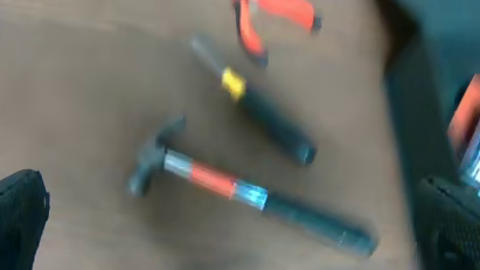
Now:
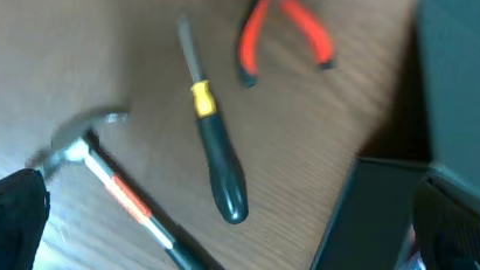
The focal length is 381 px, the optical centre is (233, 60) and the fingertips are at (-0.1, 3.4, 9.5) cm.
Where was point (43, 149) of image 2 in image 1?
[130, 167]
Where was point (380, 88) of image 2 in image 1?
[369, 29]
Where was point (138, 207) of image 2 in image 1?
[222, 180]
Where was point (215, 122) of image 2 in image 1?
[251, 96]
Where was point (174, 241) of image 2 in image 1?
[265, 197]
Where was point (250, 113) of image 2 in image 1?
[278, 84]
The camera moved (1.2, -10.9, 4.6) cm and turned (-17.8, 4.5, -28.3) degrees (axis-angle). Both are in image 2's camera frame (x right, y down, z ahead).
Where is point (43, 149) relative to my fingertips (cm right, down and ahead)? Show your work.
Same point in image 1: (130, 167)
Lens distortion: small
Without the rotation = (130, 167) rotated by (17.8, -4.5, 28.3) degrees = (90, -17)
Disparity in y = -17 - 149 = -166 px
Pixels from centre = -17 - 60 = -77 px
Depth = (focal length · move down - pixels from centre · move ahead) / disparity = (381 · (-10.9) - (-77) · 4.6) / (-166) = (-4152.9 - (-354.2)) / (-166) = -3798.7 / (-166) = 22.9 cm
Right of the camera = (x - centre x) · depth / focal length = (43 - 233) · 22.9 / 381 = -11.4 cm
Down from the camera = (y - centre y) · depth / focal length = (149 - 60) · 22.9 / 381 = 5.3 cm
Offset = (right, down, depth) - fingertips = (-11.4, 5.3, 22.9) - (-0.1, 3.4, 9.5) = (-11.3, 1.9, 13.4) cm
Would closing now pinch that exact spot? no
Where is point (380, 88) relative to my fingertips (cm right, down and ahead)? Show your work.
Same point in image 1: (369, 29)
Lens distortion: small
Without the rotation = (369, 29) rotated by (17.8, -4.5, 28.3) degrees = (370, -25)
Disparity in y = -25 - 88 = -113 px
Pixels from centre = -25 - 60 = -85 px
Depth = (focal length · move down - pixels from centre · move ahead) / disparity = (381 · (-10.9) - (-85) · 4.6) / (-113) = (-4152.9 - (-391)) / (-113) = -3761.9 / (-113) = 33.3 cm
Right of the camera = (x - centre x) · depth / focal length = (380 - 233) · 33.3 / 381 = 12.8 cm
Down from the camera = (y - centre y) · depth / focal length = (88 - 60) · 33.3 / 381 = 2.4 cm
Offset = (right, down, depth) - fingertips = (12.8, 2.4, 33.3) - (-0.1, 3.4, 9.5) = (12.9, -1.0, 23.8) cm
Would closing now pinch that exact spot? no
